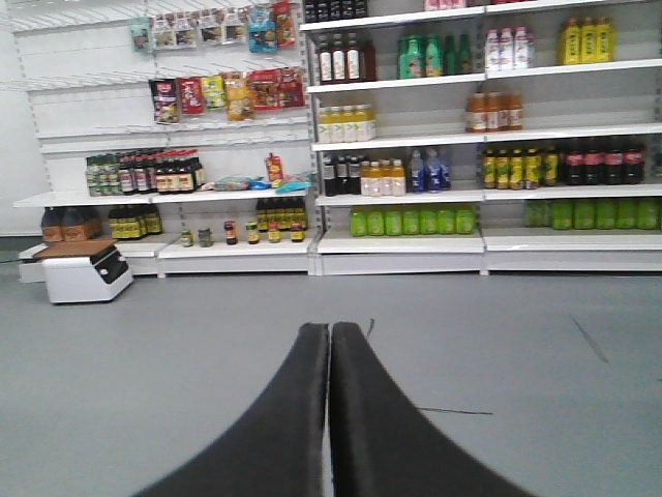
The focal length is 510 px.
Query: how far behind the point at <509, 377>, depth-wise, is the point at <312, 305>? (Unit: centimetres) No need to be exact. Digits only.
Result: 68
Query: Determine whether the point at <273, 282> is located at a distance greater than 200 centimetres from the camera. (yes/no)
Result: yes
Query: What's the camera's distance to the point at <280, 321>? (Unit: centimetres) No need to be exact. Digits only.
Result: 231
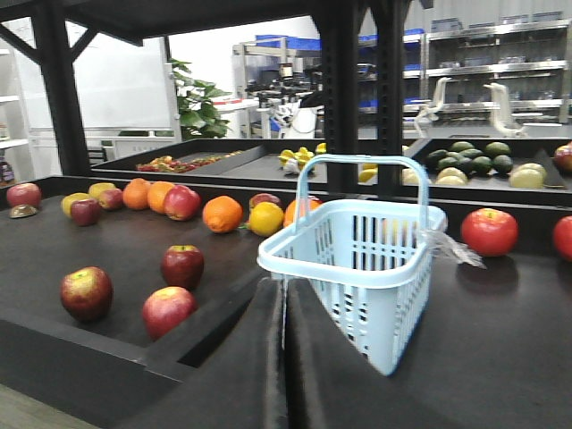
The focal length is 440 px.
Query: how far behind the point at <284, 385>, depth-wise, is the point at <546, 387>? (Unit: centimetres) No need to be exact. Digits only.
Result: 39
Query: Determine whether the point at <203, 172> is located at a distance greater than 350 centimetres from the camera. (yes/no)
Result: no
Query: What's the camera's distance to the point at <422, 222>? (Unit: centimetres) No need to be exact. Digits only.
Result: 56
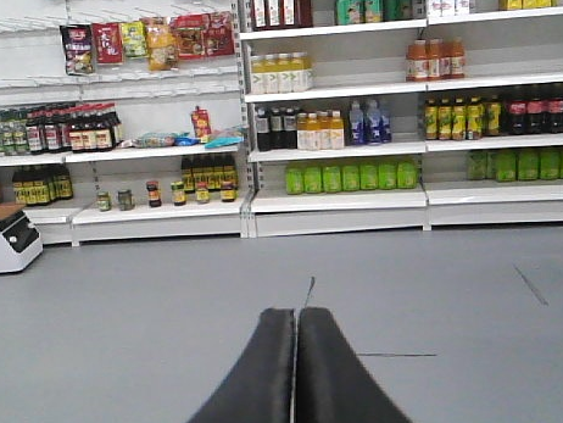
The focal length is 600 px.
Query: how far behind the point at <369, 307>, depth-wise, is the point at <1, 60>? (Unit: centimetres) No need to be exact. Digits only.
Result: 114
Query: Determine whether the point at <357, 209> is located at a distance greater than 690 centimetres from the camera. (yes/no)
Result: no
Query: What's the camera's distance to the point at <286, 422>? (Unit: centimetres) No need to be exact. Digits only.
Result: 8
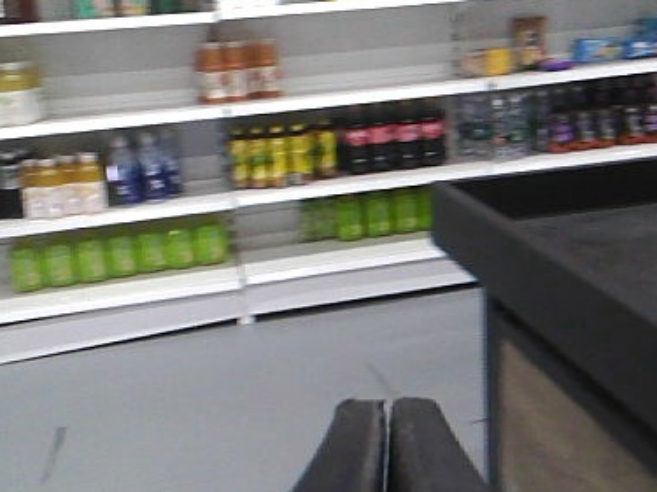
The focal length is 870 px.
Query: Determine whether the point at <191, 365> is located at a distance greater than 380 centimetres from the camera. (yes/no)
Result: no
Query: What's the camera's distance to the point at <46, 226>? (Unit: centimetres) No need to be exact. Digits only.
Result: 278
